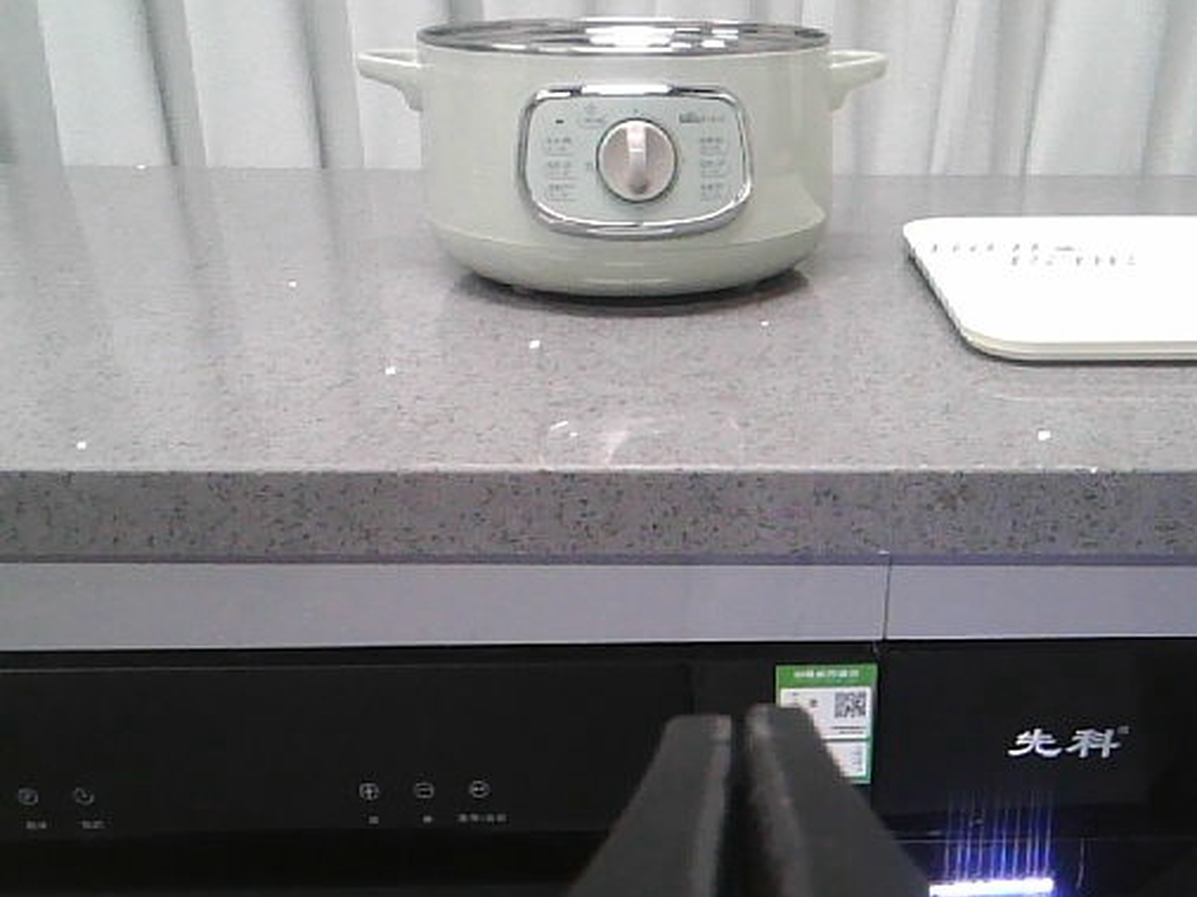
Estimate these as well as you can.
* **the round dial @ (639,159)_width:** 3.8 cm
